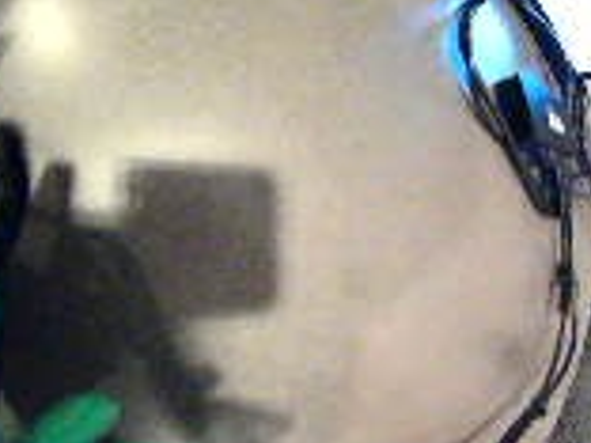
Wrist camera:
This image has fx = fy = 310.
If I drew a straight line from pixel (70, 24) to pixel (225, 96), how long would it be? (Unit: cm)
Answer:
6.0 cm
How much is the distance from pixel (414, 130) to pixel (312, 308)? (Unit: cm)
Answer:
8.1 cm
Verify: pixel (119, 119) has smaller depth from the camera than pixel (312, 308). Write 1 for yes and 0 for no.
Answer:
1
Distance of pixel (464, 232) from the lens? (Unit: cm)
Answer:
12.8 cm
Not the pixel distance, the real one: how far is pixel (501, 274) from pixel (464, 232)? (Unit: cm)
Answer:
4.3 cm
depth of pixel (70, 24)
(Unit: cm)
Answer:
6.8 cm
